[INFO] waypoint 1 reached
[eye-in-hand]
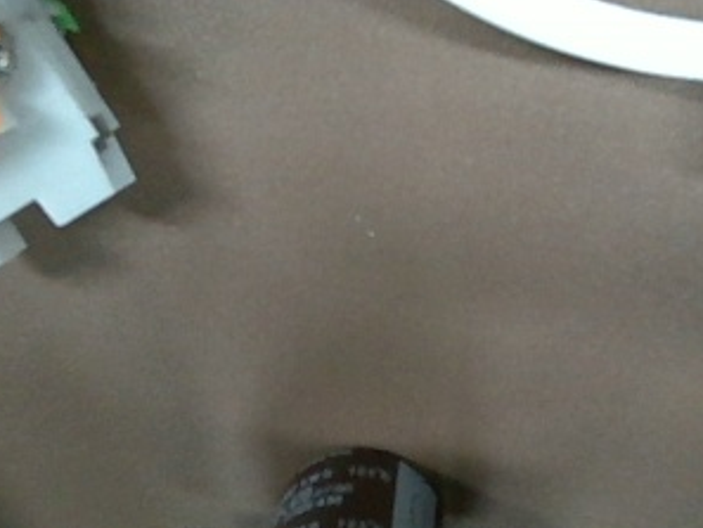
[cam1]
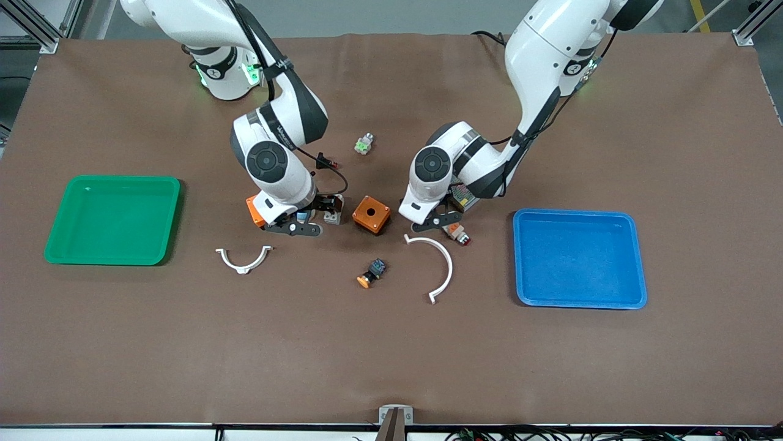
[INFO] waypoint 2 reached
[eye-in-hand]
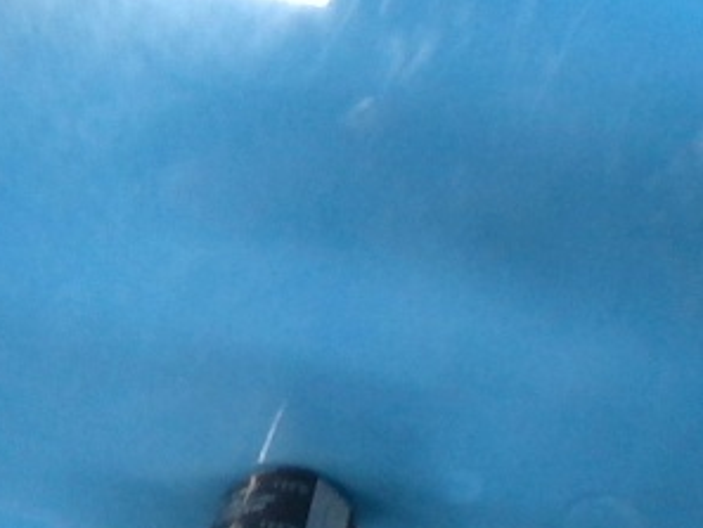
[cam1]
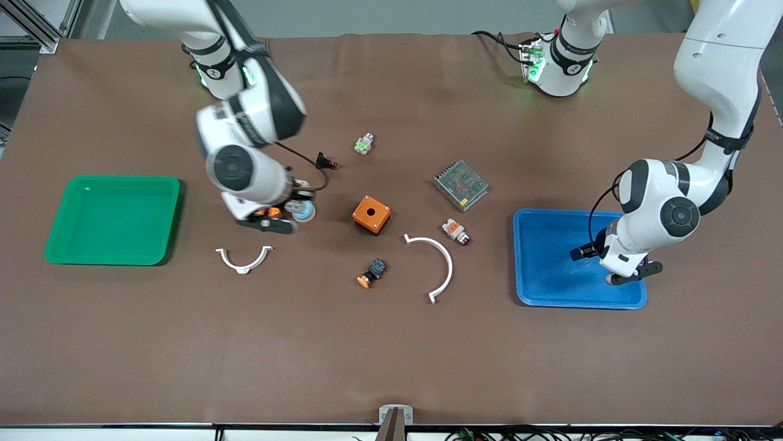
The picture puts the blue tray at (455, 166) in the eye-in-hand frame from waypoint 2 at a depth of 0.17 m.
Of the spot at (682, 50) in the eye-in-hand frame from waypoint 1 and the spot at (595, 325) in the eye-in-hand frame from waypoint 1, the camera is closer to the spot at (682, 50) in the eye-in-hand frame from waypoint 1.
